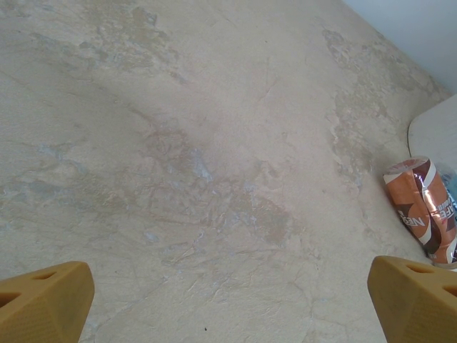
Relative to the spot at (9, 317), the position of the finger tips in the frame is higher.
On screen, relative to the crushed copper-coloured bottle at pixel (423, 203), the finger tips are lower.
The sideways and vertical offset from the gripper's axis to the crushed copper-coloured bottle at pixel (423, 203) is 23.8 centimetres to the right and 11.2 centimetres down.
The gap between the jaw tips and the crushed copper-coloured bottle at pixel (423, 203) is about 34.1 centimetres.
